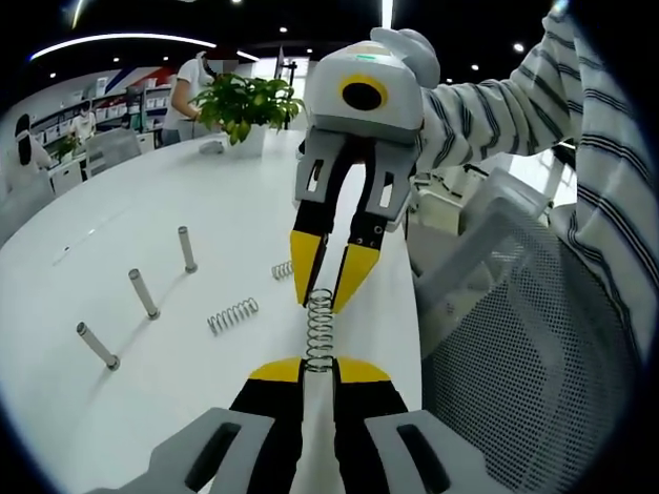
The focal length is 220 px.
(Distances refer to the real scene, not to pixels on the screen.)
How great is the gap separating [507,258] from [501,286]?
3.3cm

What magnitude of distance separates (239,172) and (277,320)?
1.647 ft

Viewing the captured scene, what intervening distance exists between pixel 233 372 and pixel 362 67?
23.2 cm

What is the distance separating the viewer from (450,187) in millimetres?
4032

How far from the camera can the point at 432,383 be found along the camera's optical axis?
193 mm

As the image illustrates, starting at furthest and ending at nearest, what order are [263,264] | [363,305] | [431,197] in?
[431,197], [263,264], [363,305]

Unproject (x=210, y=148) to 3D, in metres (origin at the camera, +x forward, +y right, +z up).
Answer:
(0.756, -0.481, 0.410)

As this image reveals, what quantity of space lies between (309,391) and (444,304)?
197 millimetres

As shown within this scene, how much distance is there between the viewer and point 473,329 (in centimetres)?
19.5

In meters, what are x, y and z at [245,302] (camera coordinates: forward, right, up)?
(0.213, -0.087, -0.056)

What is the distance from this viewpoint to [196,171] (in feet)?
1.82

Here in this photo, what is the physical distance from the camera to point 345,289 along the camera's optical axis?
0.445 feet

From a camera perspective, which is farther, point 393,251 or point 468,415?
point 393,251

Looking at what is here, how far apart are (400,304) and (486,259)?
121 millimetres

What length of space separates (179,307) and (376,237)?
0.671 ft

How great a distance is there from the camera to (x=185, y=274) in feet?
0.74

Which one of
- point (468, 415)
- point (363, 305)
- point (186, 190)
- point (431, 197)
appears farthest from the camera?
point (431, 197)

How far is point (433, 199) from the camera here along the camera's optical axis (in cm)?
122.0

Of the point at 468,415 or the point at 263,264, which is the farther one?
the point at 263,264

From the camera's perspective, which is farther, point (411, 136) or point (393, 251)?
point (393, 251)

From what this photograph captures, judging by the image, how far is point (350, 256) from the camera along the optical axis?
13.6cm

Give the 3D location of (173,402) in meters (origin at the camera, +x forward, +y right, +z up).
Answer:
(0.110, -0.122, -0.121)

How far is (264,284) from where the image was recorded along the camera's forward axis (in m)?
0.24
